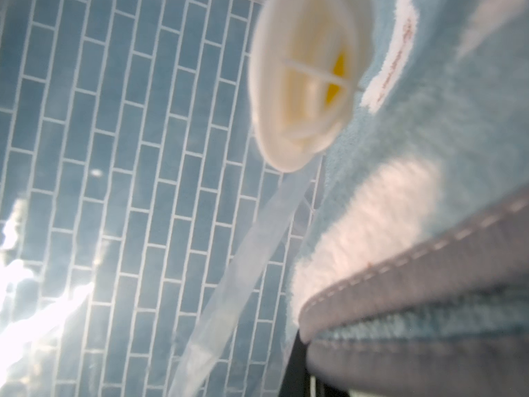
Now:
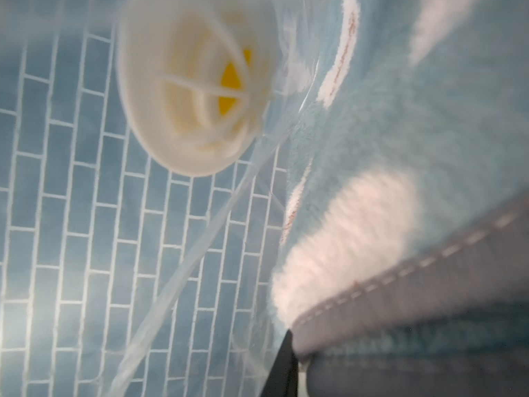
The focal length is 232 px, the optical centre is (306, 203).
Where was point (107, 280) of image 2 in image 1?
[179, 289]
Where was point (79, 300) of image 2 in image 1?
[153, 307]
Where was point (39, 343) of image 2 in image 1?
[116, 347]
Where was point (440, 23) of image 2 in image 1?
moved
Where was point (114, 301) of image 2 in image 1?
[183, 309]
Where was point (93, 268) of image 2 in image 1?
[167, 277]
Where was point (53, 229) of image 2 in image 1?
[134, 241]
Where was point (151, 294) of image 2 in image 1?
[213, 304]
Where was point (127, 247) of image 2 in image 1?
[193, 258]
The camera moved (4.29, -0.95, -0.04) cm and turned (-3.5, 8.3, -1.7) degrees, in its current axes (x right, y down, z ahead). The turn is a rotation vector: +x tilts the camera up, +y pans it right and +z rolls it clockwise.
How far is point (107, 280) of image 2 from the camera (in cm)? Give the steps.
In image 1: (179, 289)
Lens distortion: small, but non-square pixels can throw off triangulation
Depth ≈ 46.9 cm
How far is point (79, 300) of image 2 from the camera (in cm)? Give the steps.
In image 1: (153, 307)
Lens distortion: small, but non-square pixels can throw off triangulation
Depth ≈ 46.0 cm
